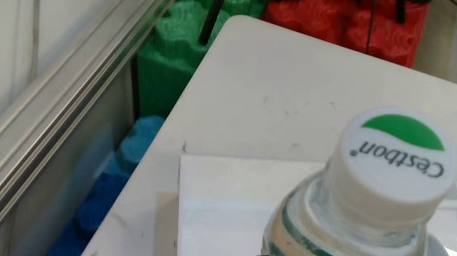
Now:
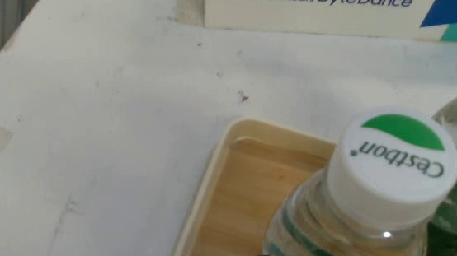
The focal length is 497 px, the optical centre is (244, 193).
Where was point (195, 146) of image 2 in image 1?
out of view
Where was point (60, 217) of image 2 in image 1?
out of view
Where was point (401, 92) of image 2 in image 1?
out of view
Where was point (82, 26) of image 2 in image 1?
out of view
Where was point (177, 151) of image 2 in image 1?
out of view
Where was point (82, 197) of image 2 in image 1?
out of view
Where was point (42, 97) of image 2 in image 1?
out of view
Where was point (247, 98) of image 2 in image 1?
out of view
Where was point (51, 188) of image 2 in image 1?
out of view
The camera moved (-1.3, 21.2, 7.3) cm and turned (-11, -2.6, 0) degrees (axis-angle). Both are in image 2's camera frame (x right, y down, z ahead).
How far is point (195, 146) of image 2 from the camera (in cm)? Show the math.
In image 1: out of view, so can't triangulate
Depth by eye ≈ 36.7 cm
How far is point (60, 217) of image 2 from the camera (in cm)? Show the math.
In image 1: out of view, so can't triangulate
Depth by eye ≈ 33.4 cm
